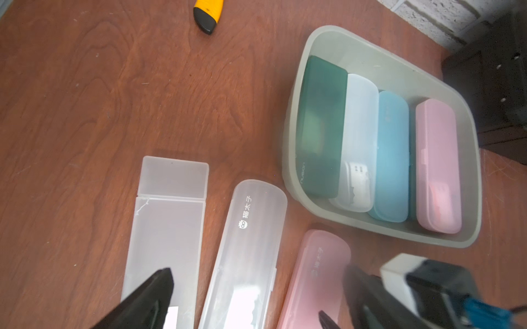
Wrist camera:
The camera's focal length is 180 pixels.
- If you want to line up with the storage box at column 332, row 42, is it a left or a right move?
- Right.
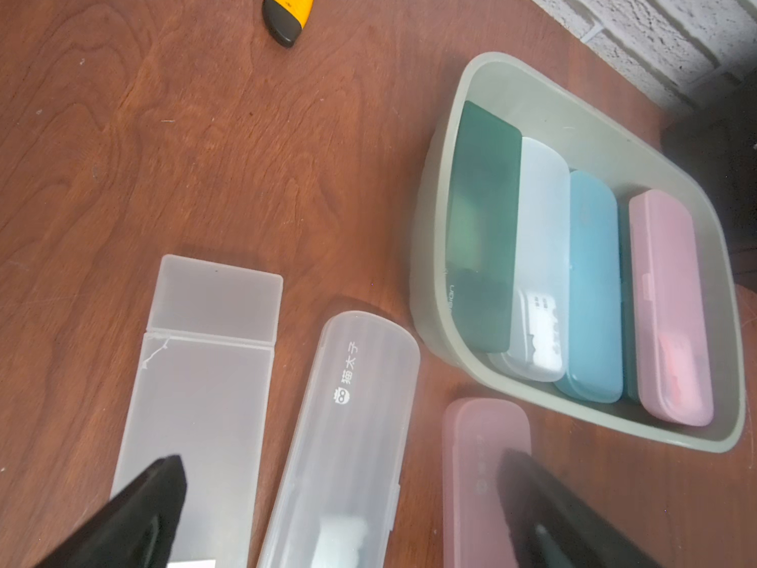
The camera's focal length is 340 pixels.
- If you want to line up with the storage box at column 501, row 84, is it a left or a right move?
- Right.
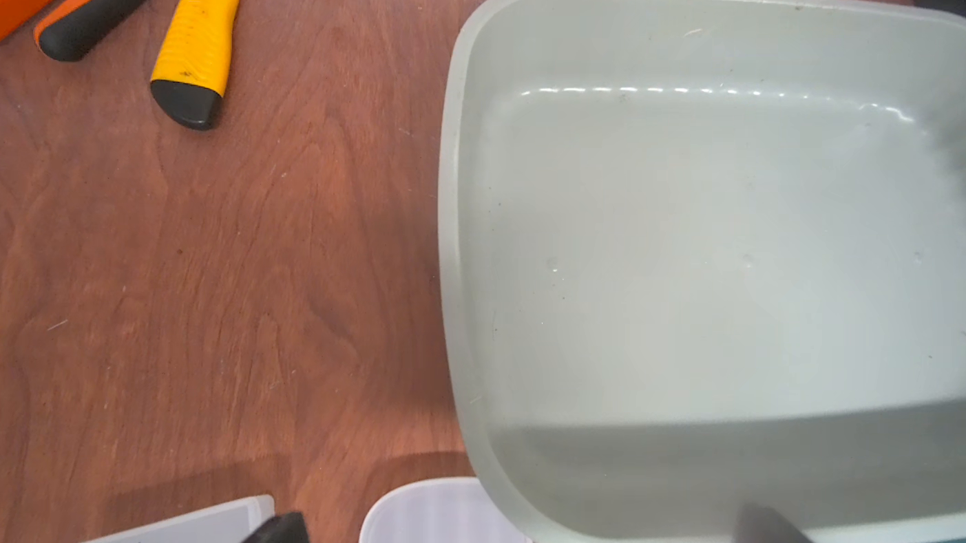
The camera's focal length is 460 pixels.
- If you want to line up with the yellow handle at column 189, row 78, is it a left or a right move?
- Left.
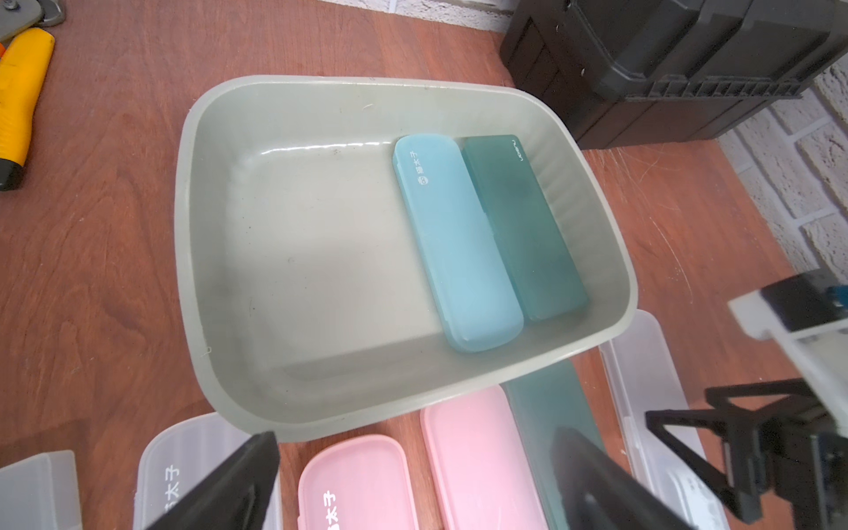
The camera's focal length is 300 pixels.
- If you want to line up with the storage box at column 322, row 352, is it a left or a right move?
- Left.
